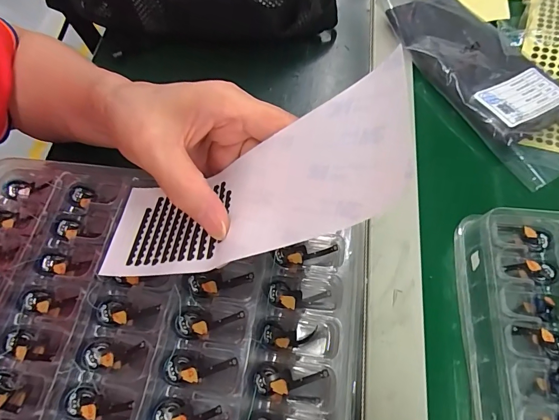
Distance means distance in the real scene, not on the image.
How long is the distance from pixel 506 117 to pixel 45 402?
392mm

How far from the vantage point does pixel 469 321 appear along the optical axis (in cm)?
26.5

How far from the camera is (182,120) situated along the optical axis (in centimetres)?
19.4

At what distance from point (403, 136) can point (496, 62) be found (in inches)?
12.56

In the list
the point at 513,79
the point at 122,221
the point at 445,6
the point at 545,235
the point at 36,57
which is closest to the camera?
the point at 122,221

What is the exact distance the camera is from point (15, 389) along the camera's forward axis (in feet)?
0.676

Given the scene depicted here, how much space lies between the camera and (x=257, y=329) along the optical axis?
210 millimetres

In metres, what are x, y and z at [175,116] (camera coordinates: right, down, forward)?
(-0.053, -0.048, 0.193)

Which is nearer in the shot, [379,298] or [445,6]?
[379,298]

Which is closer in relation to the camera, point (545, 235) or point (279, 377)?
point (279, 377)

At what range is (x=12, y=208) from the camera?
0.261 metres

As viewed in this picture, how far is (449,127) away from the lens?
375 millimetres

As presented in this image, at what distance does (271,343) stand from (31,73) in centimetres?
29.5

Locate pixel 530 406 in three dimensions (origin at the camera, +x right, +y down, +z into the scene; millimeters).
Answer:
(157, 123, 235)

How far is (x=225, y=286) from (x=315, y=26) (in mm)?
288

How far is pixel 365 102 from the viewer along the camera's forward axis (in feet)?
0.462

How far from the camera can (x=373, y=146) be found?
0.434 ft

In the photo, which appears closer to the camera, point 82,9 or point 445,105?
point 445,105

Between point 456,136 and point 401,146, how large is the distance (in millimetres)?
287

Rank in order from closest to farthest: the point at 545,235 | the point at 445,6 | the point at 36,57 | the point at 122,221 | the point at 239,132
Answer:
the point at 239,132 → the point at 122,221 → the point at 545,235 → the point at 36,57 → the point at 445,6

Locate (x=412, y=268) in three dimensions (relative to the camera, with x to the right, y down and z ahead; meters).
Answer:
(0.102, 0.045, 0.287)

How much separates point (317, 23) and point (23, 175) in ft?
0.974

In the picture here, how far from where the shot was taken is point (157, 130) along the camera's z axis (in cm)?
18.8
